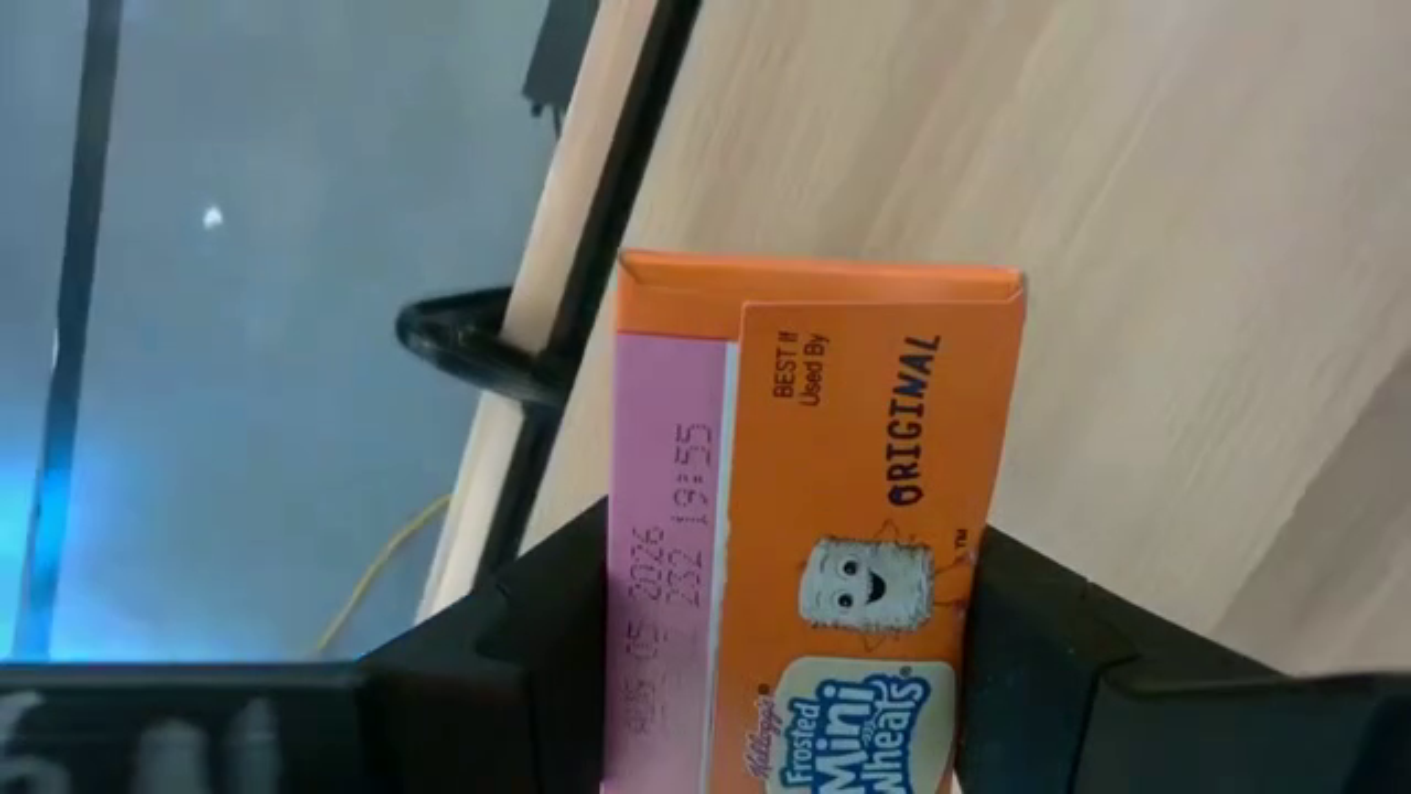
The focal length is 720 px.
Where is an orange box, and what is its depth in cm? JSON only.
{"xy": [805, 550], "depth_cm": 7.4}
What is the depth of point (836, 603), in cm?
7.5
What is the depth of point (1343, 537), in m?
0.22
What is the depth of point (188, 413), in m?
1.40
